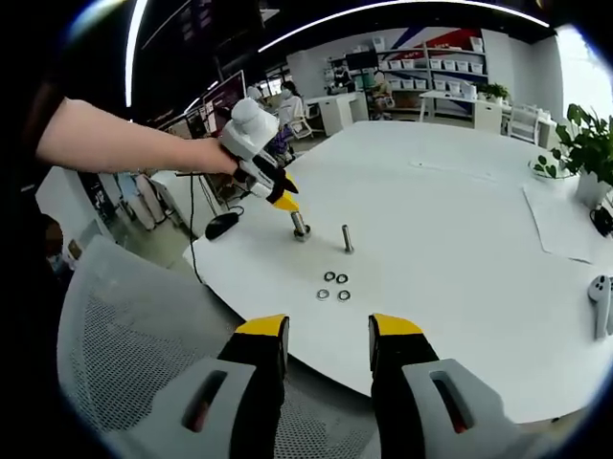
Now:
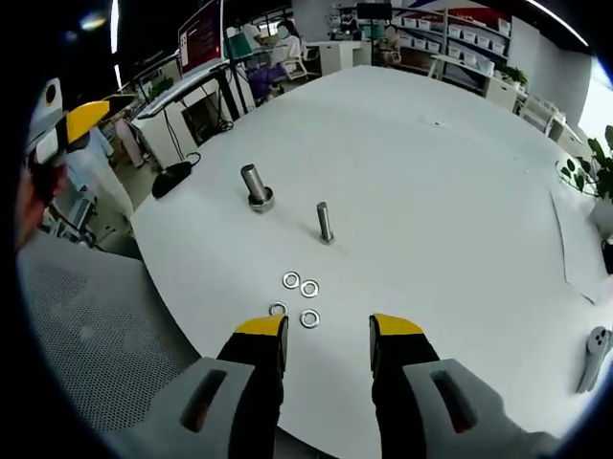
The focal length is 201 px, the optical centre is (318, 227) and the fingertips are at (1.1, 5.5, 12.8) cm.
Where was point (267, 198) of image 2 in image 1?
[307, 232]
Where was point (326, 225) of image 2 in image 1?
[348, 241]
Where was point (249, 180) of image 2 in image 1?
[296, 219]
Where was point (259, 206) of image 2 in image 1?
[301, 237]
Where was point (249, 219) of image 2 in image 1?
[292, 247]
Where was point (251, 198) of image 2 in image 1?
[296, 232]
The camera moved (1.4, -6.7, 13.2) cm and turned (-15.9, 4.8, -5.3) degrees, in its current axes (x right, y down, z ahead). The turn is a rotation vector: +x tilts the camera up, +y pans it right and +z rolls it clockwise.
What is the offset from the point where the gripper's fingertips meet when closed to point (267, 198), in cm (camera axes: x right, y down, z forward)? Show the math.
Same point in image 1: (307, 232)
Lens distortion: small
Without the rotation = (307, 232) rotated by (15.9, -4.8, 5.3) degrees = (291, 173)
Parallax in y = 173 − 198 = -25 px
Pixels from centre = 173 − 227 = -54 px
Depth = (focal length × move down − pixels from centre × move ahead) / parallax = (201 × (-6.7) − (-54) × 13.2) / (-25) = (-1346.7 − (-712.8)) / (-25) = -633.9 / (-25) = 25.4 cm
Right of the camera ≈ -6.7 cm
Down from the camera ≈ -3.8 cm
Offset = (right, down, depth) − fingertips = (-6.7, -3.8, 25.4) − (1.1, 5.5, 12.8) = (-7.8, -9.3, 12.6) cm
If I closed now, would that point be between the fingertips? no
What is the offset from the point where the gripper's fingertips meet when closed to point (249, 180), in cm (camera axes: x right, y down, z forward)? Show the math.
Same point in image 1: (296, 219)
Lens distortion: too large to triangulate
Depth by eye ≈ 22.6 cm
Right of the camera ≈ -8.3 cm
Down from the camera ≈ -5.6 cm
Offset = (right, down, depth) − fingertips = (-8.3, -5.6, 22.6) − (1.1, 5.5, 12.8) = (-9.4, -11.1, 9.8) cm
If I closed now, would that point be between the fingertips? no
